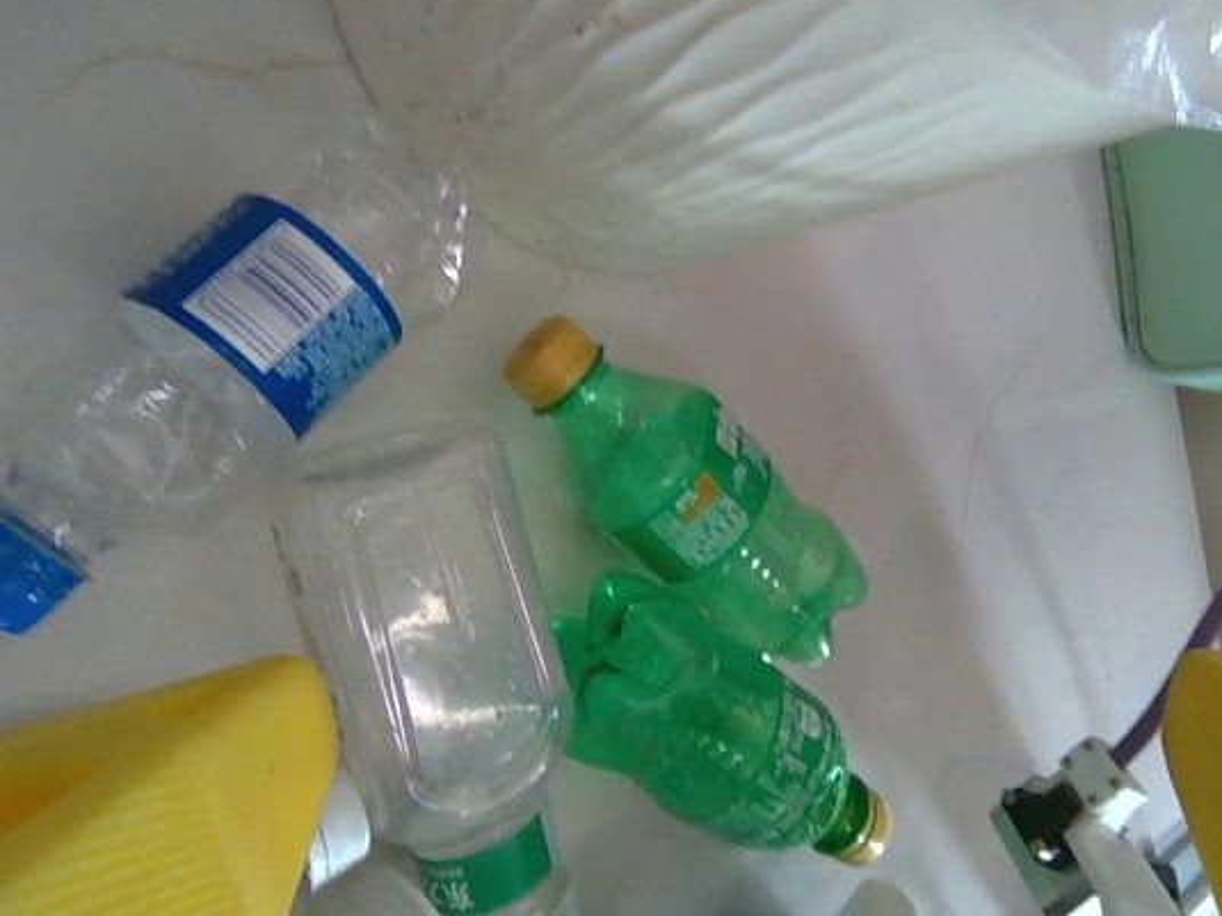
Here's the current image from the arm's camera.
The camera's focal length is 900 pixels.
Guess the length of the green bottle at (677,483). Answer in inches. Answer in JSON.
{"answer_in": 5.9}
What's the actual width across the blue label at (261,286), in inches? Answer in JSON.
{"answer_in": 2.1}
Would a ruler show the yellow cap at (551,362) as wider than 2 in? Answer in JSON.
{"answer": false}
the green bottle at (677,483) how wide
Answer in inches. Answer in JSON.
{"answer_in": 2.3}
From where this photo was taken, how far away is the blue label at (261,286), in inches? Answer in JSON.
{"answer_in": 8.7}
